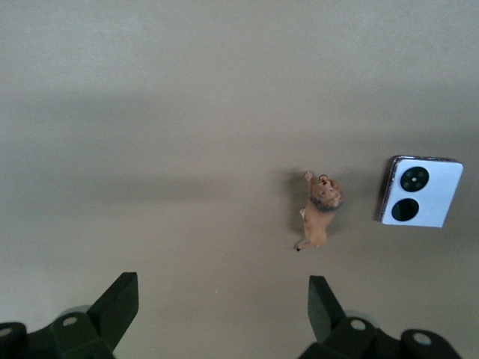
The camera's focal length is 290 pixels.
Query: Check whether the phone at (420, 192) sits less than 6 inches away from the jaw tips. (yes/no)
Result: No.
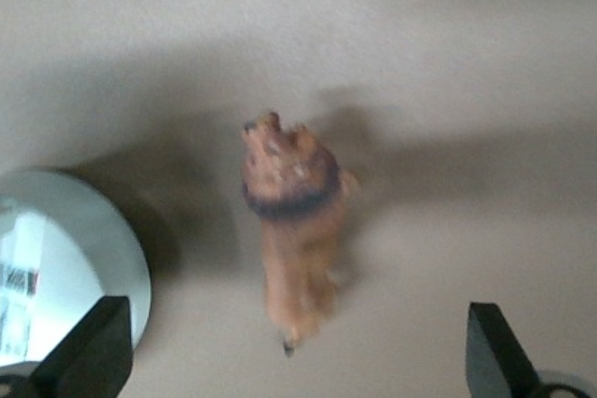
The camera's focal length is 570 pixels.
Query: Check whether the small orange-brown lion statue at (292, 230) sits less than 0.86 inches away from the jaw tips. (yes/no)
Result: No.
